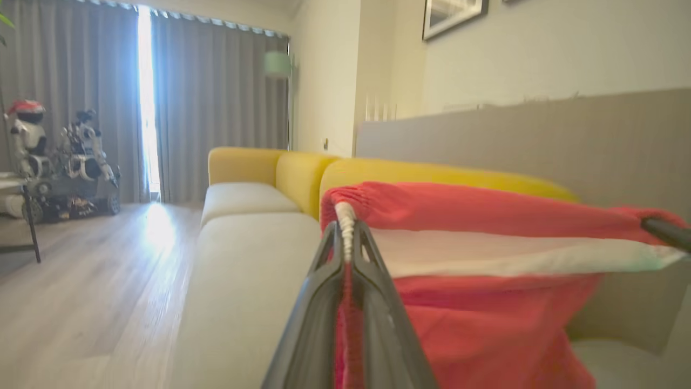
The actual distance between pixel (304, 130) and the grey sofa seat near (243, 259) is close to 226.3 cm.
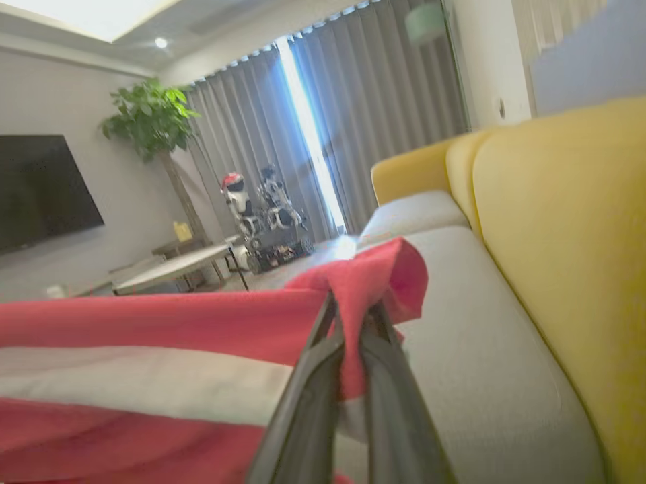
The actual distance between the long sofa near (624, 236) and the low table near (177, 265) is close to 233.6 cm.
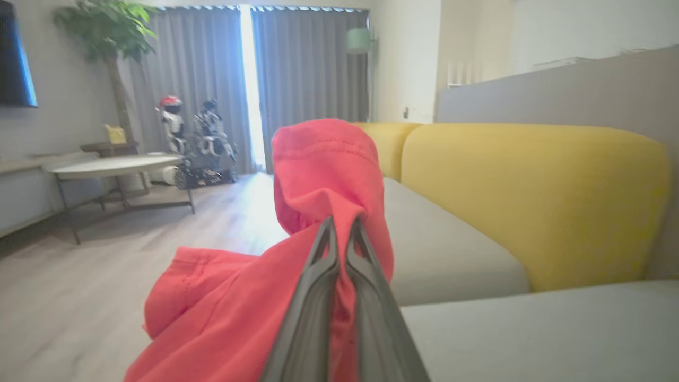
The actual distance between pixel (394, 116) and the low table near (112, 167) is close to 235.6 cm.
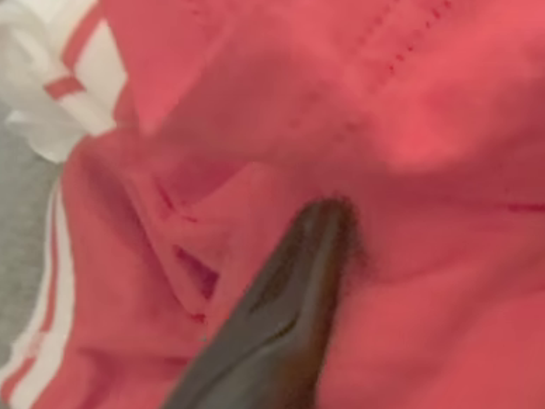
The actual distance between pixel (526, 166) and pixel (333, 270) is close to 2.9 cm.
